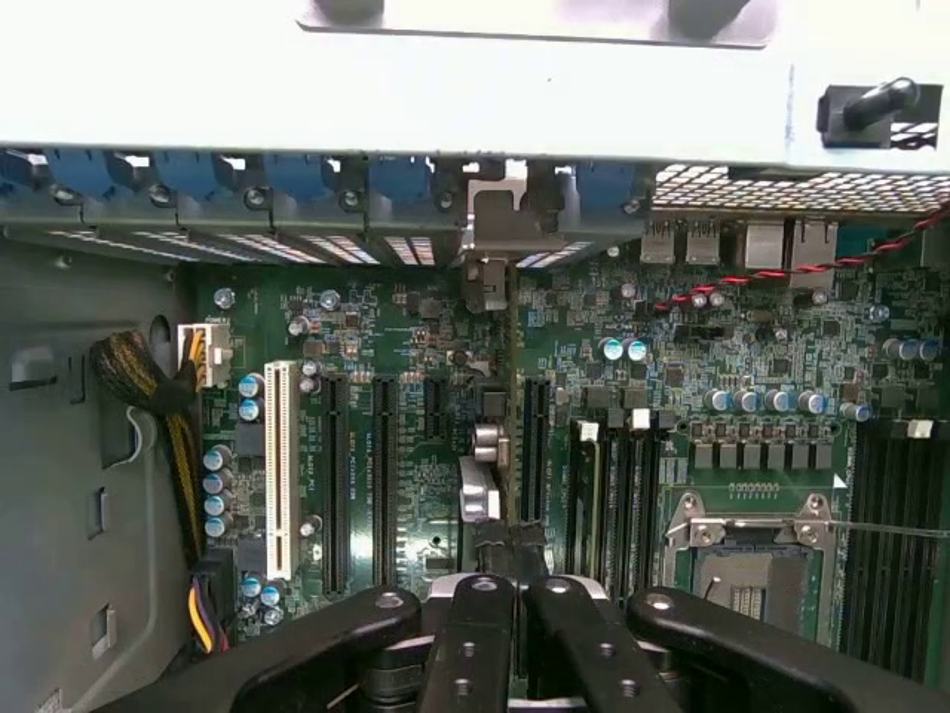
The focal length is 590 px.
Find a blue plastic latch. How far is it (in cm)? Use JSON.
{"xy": [100, 174], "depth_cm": 11.4}
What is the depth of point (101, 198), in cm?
12.0
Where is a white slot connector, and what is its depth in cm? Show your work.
Position in the image: (282, 375)
Opposite edges: (281, 361), (283, 578)
Span in the image = sqrt((283 - 281)^2 + (578 - 361)^2) = 217 px
Real span ≈ 8.6 cm
Distance = focal length * real span / span in the image = 590 * 8.6 / 217 = 23.4 cm
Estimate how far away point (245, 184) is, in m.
0.124
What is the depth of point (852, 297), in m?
0.244
